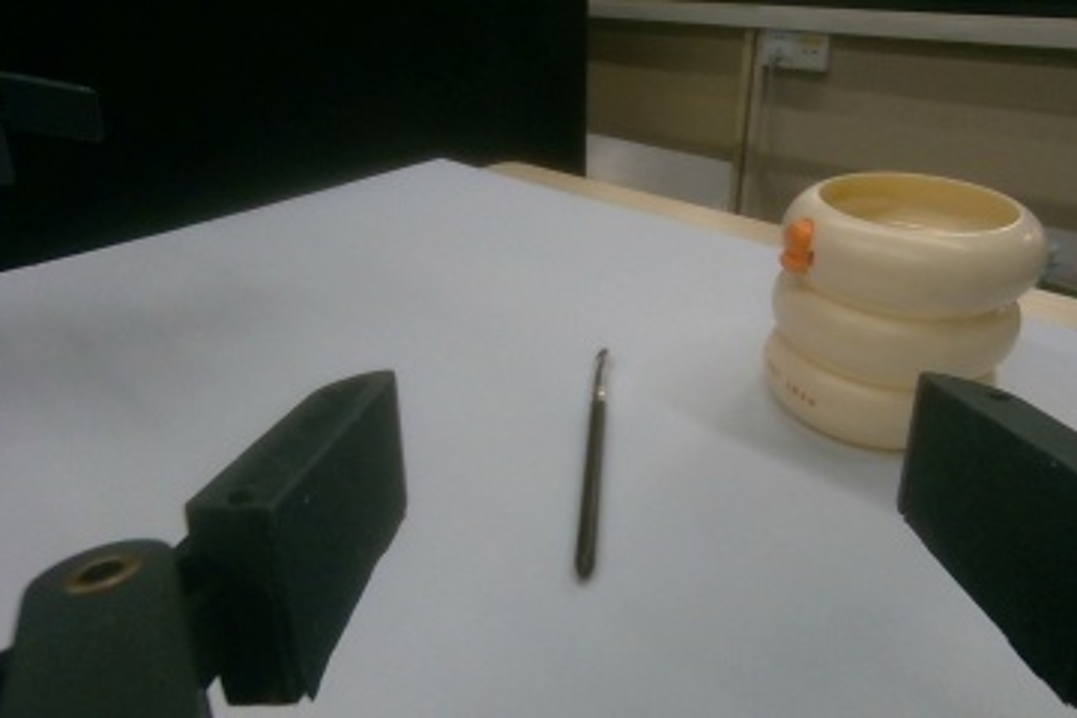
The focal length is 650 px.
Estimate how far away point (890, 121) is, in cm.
166.1
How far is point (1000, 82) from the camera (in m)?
1.49
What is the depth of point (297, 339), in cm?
38.1
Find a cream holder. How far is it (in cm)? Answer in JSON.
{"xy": [916, 246], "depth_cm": 23.6}
